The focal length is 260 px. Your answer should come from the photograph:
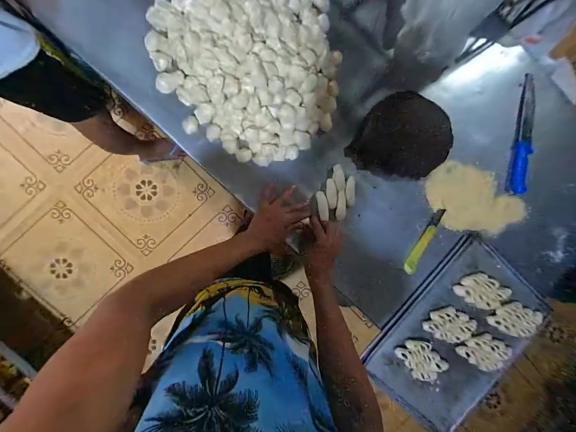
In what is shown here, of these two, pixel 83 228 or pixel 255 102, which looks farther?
pixel 83 228

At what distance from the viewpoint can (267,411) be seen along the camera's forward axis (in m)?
0.264

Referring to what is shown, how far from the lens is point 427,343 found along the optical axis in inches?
25.16

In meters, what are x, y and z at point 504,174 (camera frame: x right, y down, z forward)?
(0.548, -0.104, 0.652)

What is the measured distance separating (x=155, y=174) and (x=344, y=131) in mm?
1084

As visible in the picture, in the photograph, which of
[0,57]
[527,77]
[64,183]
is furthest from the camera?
[64,183]

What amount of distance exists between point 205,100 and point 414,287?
661 millimetres

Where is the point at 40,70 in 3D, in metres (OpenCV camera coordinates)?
(-0.680, -0.400, 0.707)

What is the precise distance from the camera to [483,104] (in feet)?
2.276

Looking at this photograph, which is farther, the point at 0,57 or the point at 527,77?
the point at 527,77

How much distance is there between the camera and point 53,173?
129.1cm

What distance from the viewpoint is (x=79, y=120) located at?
33.17 inches

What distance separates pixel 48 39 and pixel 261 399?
2.675ft

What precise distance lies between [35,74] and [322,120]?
0.795 metres

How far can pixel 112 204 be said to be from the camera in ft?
4.390

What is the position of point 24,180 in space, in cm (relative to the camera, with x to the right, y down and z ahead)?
(-130.9, -17.5, 128.0)

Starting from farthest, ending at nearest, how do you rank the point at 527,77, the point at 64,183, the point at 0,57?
the point at 64,183, the point at 527,77, the point at 0,57

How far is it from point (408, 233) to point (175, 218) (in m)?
1.140

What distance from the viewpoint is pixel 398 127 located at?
0.620 meters

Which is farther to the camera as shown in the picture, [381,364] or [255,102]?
[381,364]

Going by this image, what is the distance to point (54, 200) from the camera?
1.293 metres

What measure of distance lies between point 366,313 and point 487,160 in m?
0.516
